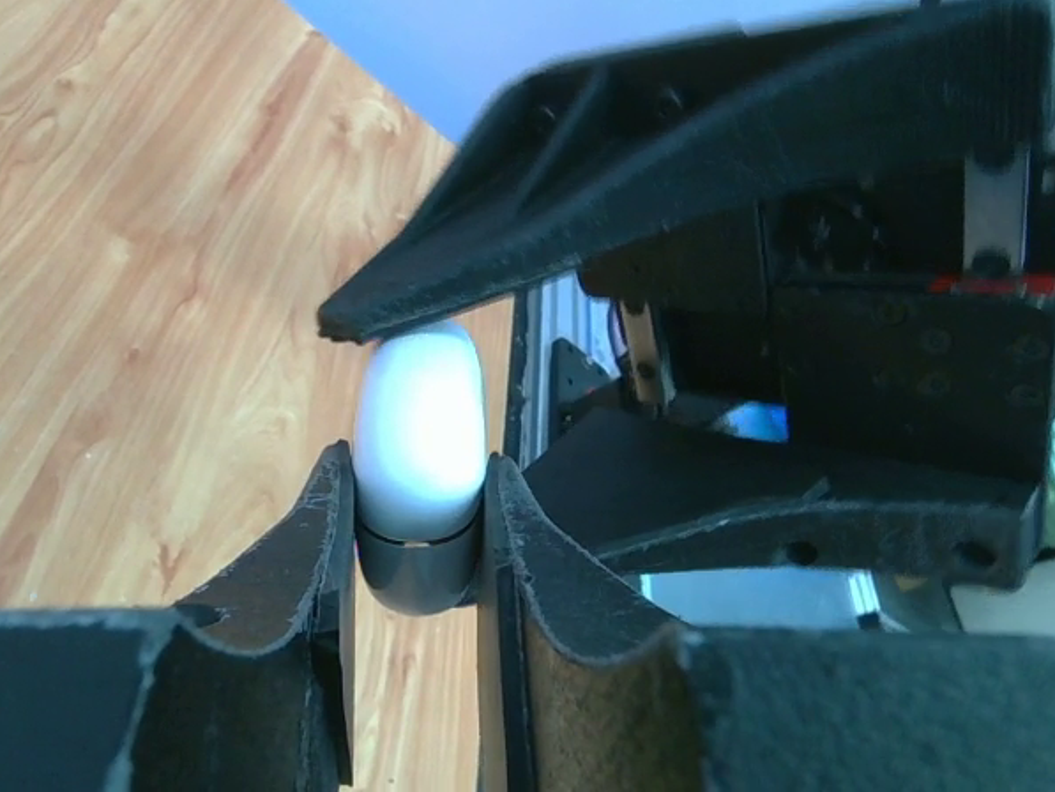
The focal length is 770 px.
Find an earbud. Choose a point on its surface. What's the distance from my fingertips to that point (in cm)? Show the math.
Where the fingertips would meet: at (425, 465), depth ~ 14.9 cm
Earbud: at (421, 407), depth ~ 12.3 cm
Ahead = object depth - fingertip depth = 12.3 - 14.9 = -2.6 cm
Right of the fingertips ~ 0.0 cm
Down from the fingertips ~ -1.2 cm
Distance = sqrt(ahead**2 + right**2 + down**2) = sqrt((-2.6)**2 + 0.0**2 + (-1.2)**2) = 2.9 cm
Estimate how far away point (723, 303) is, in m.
0.170
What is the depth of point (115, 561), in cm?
34.2
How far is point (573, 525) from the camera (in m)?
0.167
